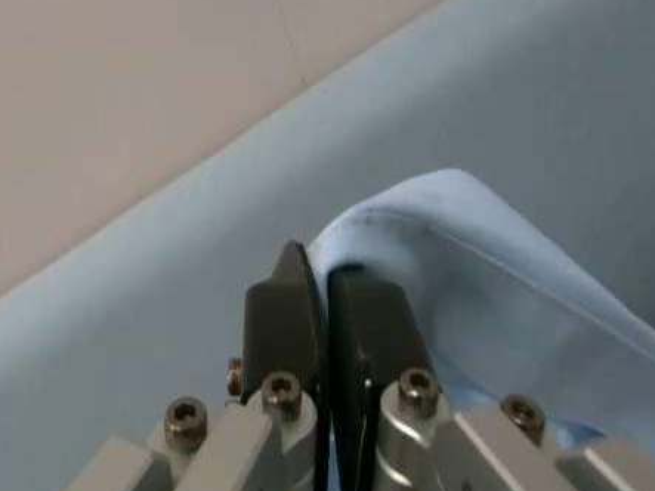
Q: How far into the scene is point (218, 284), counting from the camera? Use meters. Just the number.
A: 0.492
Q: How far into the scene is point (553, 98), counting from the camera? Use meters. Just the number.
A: 0.516
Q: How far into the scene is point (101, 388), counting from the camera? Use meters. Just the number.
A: 0.498
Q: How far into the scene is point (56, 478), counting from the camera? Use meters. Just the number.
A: 0.520
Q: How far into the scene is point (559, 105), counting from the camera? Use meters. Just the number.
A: 0.521
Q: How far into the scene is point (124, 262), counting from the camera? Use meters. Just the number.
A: 0.483
